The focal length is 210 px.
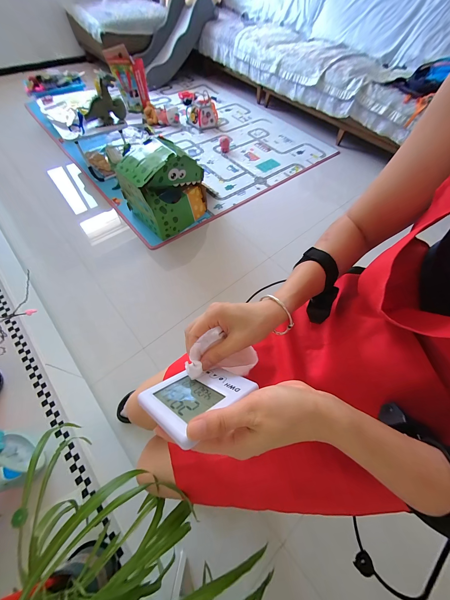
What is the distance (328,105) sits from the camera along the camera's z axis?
2.010 metres

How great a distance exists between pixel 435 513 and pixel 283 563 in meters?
1.115

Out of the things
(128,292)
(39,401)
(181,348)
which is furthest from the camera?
(128,292)

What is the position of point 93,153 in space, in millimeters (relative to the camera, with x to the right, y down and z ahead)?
(-1008, -1125, 1648)

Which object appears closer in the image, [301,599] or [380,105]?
[301,599]

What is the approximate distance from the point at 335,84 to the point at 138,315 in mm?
2578

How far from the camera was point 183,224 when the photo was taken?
1392mm

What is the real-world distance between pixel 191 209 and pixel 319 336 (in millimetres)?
1303

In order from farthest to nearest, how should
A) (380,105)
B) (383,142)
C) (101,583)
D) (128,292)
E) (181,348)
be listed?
(383,142) → (380,105) → (128,292) → (181,348) → (101,583)

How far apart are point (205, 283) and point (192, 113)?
6.369 feet

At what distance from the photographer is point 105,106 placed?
1.394 meters

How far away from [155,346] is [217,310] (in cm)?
82.9

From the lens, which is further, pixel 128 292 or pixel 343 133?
pixel 343 133

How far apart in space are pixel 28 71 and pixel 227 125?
5.497 ft

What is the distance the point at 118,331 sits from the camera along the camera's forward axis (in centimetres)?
113.7

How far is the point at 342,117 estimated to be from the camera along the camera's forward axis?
1.934m

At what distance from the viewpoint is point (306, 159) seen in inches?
81.21

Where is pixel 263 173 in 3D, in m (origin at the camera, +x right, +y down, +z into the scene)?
(0.335, -1.112, 1.880)

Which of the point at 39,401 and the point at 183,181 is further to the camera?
the point at 183,181

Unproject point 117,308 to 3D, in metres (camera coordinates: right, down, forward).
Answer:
(-0.583, 0.044, 1.166)

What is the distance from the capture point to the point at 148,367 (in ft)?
3.162

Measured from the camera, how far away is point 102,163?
1.647 metres

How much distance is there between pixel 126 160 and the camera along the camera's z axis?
1.110 metres
